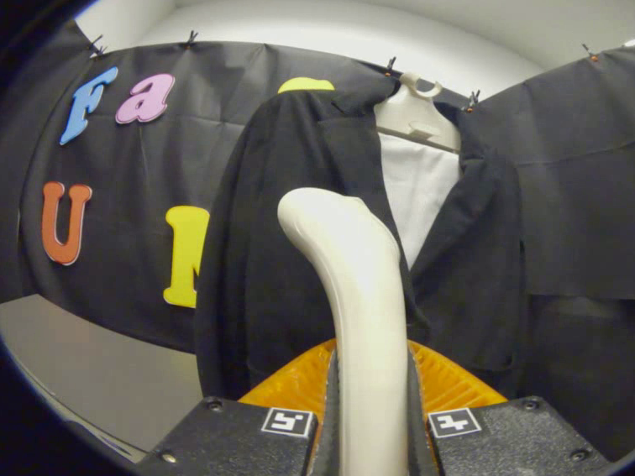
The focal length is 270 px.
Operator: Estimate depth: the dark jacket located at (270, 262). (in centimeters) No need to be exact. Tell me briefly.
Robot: The z-distance from the camera to the dark jacket located at (270, 262) is 23 centimeters.
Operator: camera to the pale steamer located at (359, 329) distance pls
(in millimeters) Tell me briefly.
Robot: The estimated depth of the pale steamer located at (359, 329) from the camera is 110 millimeters.
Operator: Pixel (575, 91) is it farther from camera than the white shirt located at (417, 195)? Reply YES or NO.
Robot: YES
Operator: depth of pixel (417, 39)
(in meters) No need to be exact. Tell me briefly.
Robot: Pixel (417, 39) is at a depth of 0.84 meters.
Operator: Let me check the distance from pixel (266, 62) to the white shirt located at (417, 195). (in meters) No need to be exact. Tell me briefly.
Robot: Going straight from pixel (266, 62) to the white shirt located at (417, 195) covers 0.80 meters.
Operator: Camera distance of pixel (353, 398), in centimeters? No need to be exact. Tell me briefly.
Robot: The range from the camera to pixel (353, 398) is 9 centimeters.
